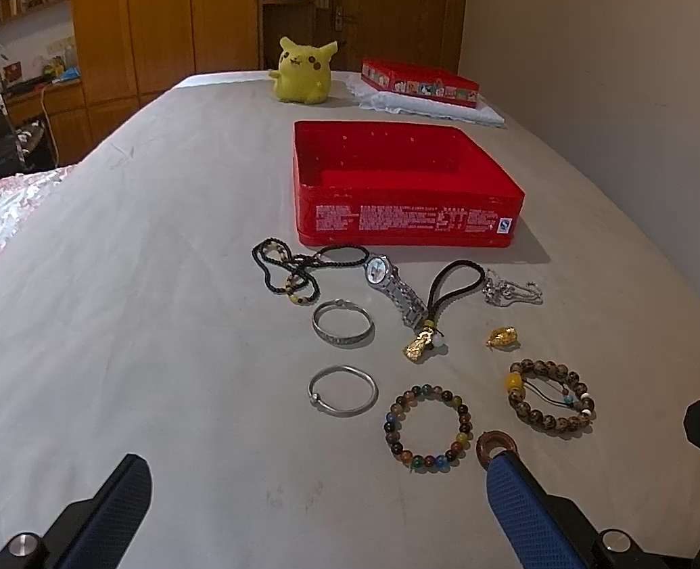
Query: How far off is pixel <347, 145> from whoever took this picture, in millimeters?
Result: 591 millimeters
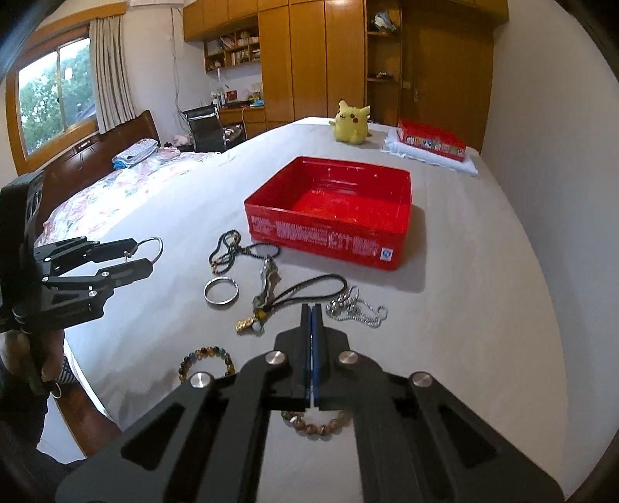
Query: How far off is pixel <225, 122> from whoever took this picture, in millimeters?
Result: 2484 millimeters
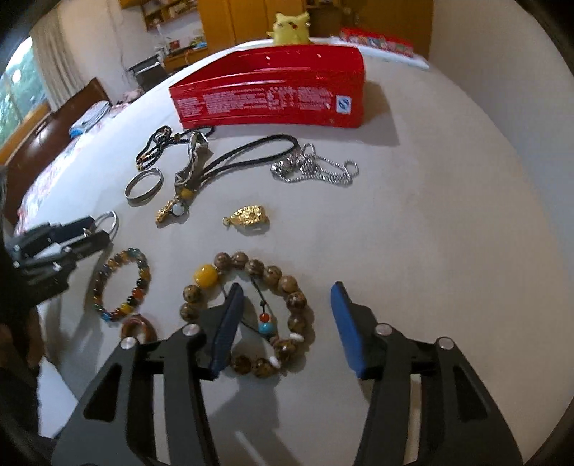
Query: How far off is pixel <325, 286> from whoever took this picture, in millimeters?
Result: 127 millimeters
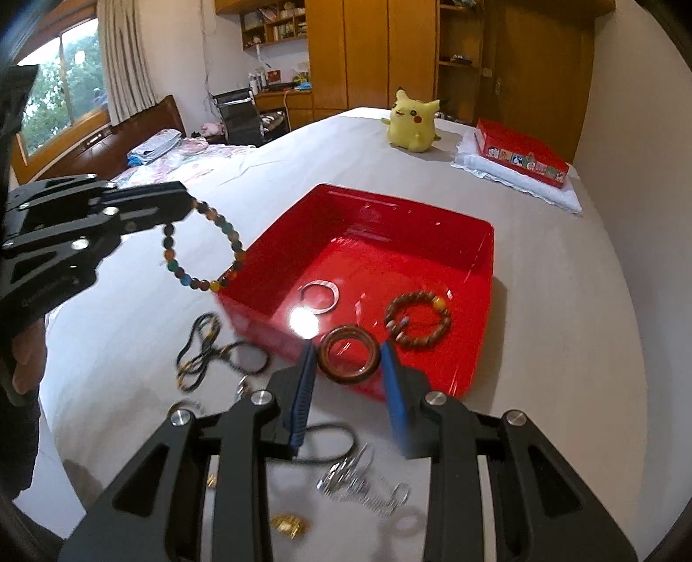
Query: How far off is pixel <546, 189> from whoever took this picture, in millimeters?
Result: 480 millimeters
